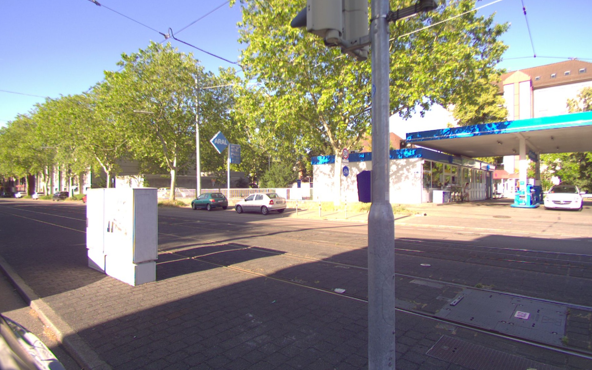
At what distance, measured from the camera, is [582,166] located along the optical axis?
42.4 m

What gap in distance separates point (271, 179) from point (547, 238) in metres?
25.0

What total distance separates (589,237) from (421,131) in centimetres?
1331

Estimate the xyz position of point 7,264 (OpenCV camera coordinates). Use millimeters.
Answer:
(-5671, 1516, 6350)

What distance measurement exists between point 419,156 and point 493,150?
10.4m

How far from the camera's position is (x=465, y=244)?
8134 mm

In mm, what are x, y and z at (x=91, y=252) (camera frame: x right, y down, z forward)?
(-4755, 1521, 7527)

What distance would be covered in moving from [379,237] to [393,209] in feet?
33.9

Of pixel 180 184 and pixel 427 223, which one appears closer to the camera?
pixel 427 223

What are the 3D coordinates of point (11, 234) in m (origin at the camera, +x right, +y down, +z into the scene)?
(-9.68, 1.64, 11.03)

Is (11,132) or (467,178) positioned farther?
(11,132)

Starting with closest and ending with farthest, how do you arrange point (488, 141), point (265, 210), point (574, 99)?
point (265, 210) < point (488, 141) < point (574, 99)

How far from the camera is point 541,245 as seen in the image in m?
8.19

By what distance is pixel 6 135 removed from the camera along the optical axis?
59.2 m

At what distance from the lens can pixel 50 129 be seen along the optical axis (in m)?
47.6

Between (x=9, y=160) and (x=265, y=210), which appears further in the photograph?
(x=9, y=160)

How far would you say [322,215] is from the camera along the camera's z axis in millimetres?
19712

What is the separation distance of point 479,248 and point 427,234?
298 cm

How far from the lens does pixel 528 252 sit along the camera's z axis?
6965mm

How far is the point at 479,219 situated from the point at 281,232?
10534mm

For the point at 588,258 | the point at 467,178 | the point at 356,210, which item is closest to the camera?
the point at 588,258

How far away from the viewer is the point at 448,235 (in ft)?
33.4

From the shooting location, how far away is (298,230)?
11116mm
